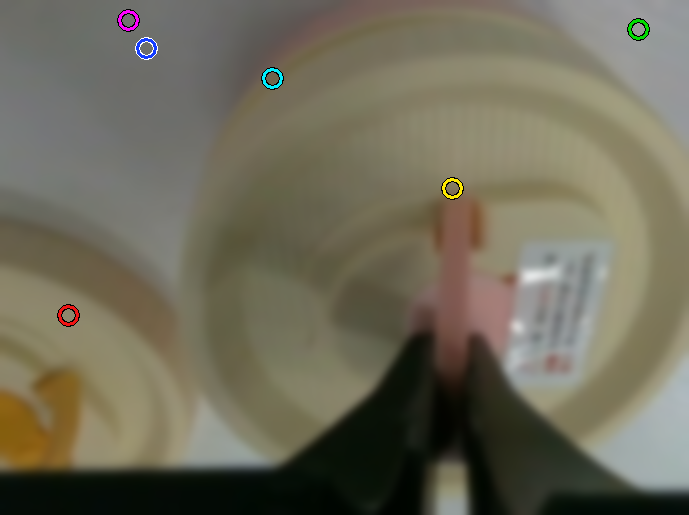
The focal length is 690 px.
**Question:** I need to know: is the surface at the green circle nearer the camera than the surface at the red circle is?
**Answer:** Yes

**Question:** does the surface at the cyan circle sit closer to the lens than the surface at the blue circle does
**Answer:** Yes

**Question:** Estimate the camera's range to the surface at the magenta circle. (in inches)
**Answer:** Around 7.2 in

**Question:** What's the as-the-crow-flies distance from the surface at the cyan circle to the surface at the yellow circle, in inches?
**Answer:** Around 1.7 in

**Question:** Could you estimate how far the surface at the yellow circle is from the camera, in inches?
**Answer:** Around 5.3 in

